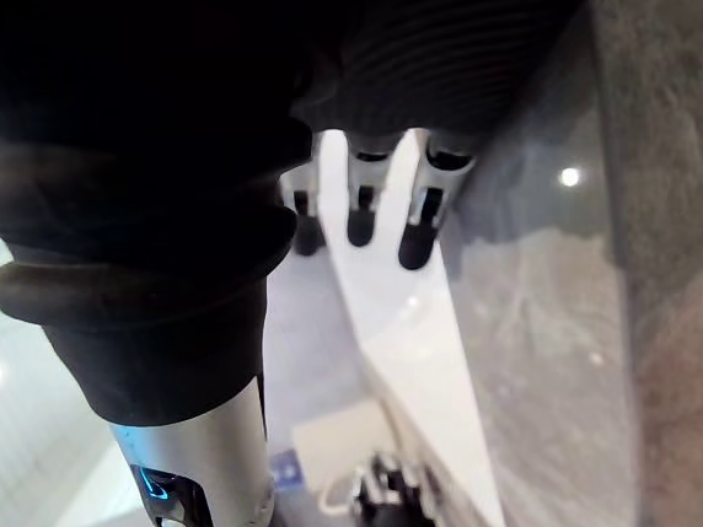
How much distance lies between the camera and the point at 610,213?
0.098 metres

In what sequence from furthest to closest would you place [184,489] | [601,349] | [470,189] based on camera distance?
[470,189] → [601,349] → [184,489]

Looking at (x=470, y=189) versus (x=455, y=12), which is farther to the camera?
(x=470, y=189)

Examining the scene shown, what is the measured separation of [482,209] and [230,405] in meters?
0.117

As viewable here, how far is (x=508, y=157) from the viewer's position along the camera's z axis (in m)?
0.124

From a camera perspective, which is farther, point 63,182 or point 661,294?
point 661,294

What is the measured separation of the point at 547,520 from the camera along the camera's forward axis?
0.169 m

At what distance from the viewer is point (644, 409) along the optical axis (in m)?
0.107

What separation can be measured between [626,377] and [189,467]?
0.117 meters

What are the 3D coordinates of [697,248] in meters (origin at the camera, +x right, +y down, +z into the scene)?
(0.087, -0.004, 0.095)

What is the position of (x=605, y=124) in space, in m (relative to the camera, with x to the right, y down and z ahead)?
(0.060, -0.033, 0.092)

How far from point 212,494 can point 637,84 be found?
12.7 cm

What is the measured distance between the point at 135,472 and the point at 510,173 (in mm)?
130

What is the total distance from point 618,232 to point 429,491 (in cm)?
34.9

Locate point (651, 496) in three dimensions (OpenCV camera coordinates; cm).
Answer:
(9.4, 7.3, 11.2)

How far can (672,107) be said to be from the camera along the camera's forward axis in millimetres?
88

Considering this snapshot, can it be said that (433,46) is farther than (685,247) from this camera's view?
No

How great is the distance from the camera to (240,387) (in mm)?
69

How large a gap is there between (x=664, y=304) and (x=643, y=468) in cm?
5.4

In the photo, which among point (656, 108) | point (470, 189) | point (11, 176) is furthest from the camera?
point (470, 189)

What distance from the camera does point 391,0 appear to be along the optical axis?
6.6 centimetres

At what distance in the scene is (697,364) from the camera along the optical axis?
4.01 inches

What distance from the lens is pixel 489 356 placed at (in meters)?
0.177
